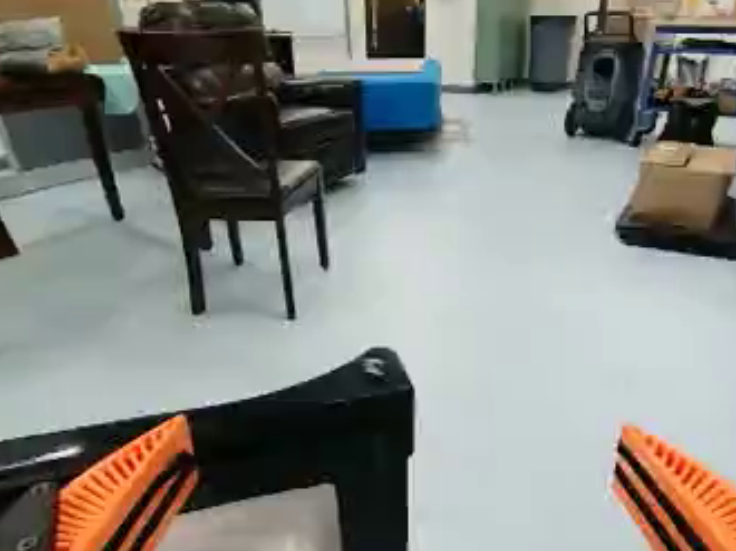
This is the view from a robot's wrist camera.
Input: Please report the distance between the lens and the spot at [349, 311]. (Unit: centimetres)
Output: 193.8
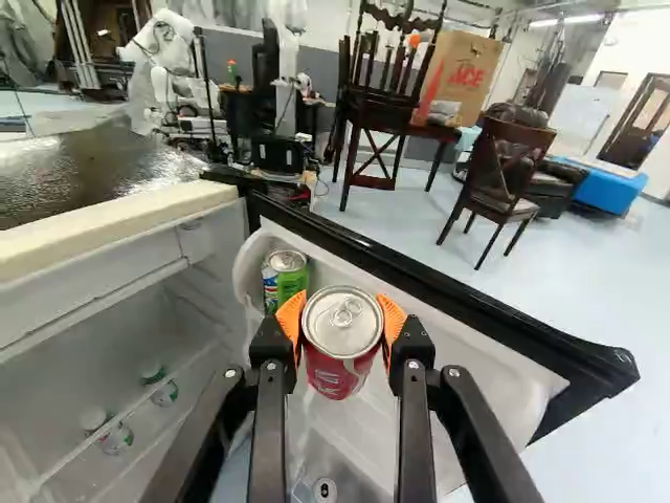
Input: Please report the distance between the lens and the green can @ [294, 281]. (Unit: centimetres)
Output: 33.1
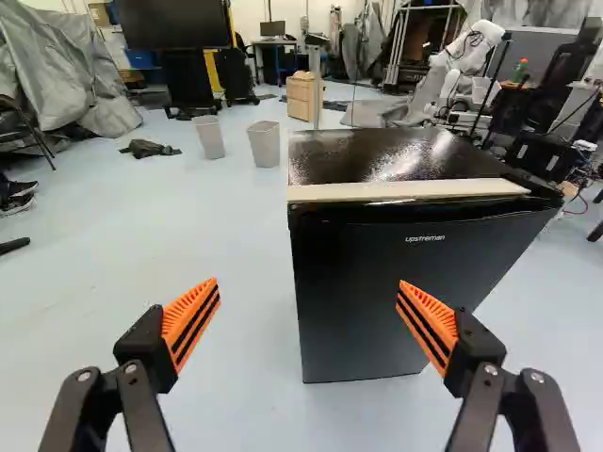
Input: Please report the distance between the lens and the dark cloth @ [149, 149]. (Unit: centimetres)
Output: 253.2
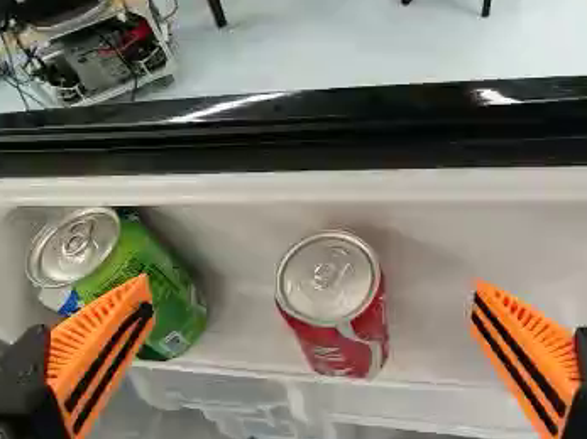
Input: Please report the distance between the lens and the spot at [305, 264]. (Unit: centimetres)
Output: 21.1
